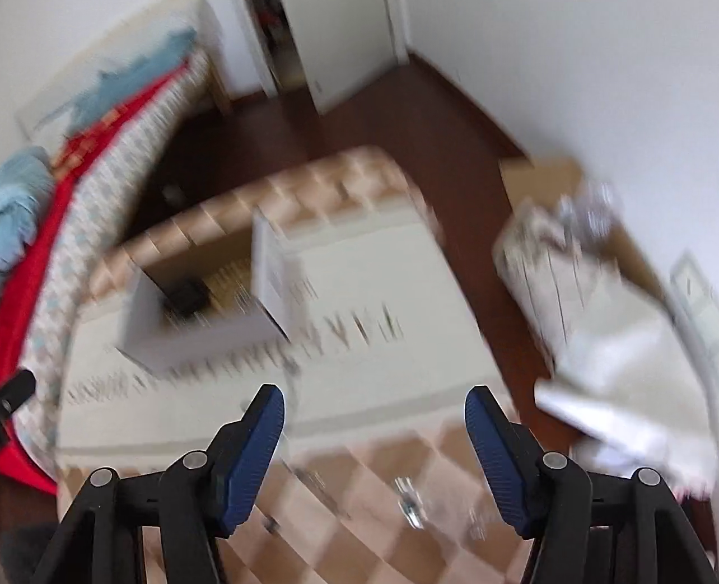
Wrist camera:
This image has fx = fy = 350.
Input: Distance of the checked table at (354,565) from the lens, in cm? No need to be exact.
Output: 21 centimeters
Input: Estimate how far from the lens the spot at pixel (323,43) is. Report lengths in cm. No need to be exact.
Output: 136 centimeters
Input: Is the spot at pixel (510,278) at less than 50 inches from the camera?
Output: Yes
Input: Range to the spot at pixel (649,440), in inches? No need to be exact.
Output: 15 inches
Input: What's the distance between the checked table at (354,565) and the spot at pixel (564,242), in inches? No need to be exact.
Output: 27 inches
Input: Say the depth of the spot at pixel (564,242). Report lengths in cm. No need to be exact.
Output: 63 centimeters
